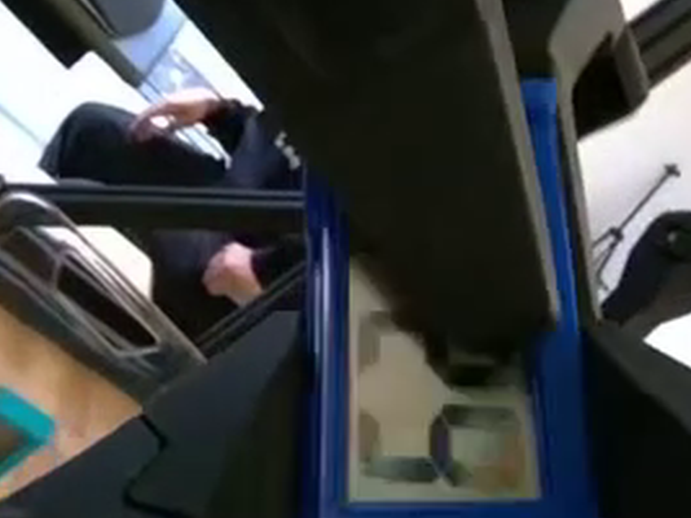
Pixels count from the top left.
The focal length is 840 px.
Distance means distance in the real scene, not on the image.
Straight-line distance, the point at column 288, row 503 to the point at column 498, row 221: 0.039 m.
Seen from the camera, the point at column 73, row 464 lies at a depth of 0.068 m.
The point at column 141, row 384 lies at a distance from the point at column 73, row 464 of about 0.545 m.
